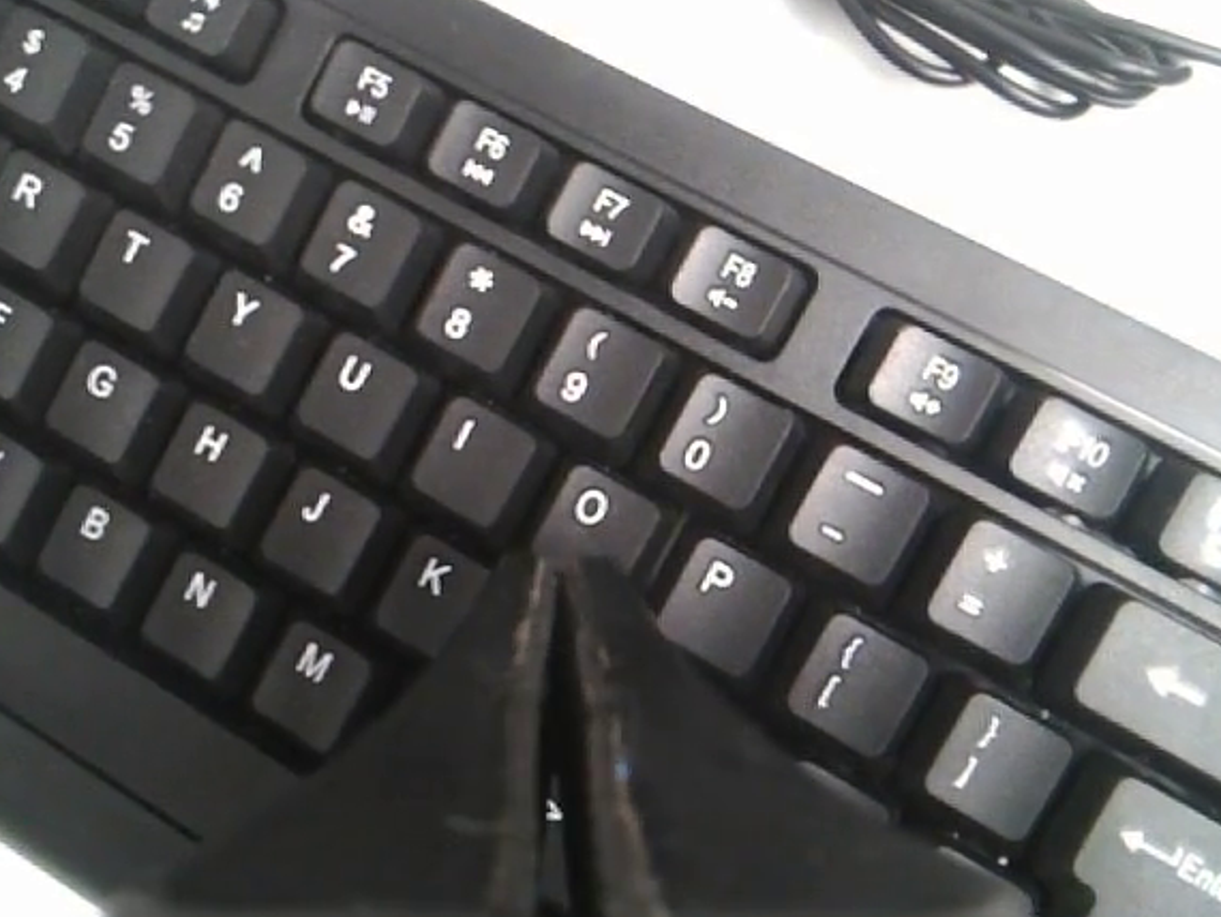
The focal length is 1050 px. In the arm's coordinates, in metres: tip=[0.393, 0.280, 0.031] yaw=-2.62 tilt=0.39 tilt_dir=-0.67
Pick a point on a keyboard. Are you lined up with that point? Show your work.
Keyboard: pixel (296, 290)
Spot straight below the gripper: (579, 643)
Offset right in the picture: about -0.043 m
Offset up in the picture: about 0.048 m
Picture right, in the arm's axes = (cos(yaw), sin(yaw)) = (cos(-2.62), sin(-2.62)) = (-0.867, -0.498)
Picture up, in the arm's axes = (-sin(yaw), cos(yaw)) = (0.498, -0.867)
Move = offset right * picture right + offset up * picture up = -0.043 * (-0.867, -0.498) + 0.048 * (0.498, -0.867) = (0.061, -0.020) m
Goal = tip + move = (0.393, 0.280) + (0.061, -0.020) = (0.454, 0.260) m
Distance to move = sqrt(0.061^2 + (-0.020)^2) = 0.064 m
Lined up (within 0.02 m)? 0.064 >= 0.02, so no
